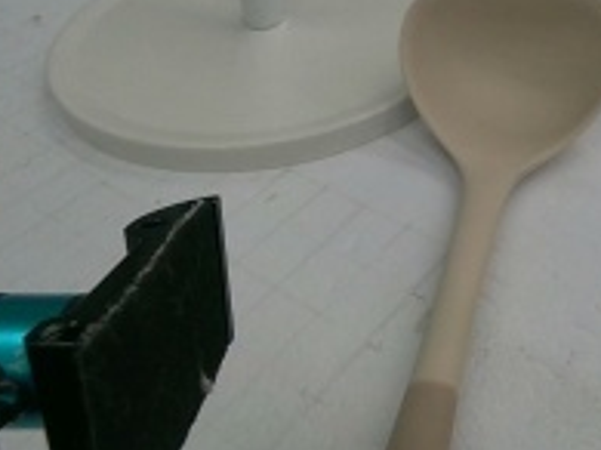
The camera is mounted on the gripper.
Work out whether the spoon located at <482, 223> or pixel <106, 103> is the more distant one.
Farther: pixel <106, 103>
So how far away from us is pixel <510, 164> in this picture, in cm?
24.2 cm, roughly.
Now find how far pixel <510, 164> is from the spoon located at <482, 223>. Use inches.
Looks like 1.3 in.
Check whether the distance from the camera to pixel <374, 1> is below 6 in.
Nope.
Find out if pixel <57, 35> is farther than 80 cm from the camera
Nope.
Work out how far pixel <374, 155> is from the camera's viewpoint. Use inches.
I'd say 10.7 in.
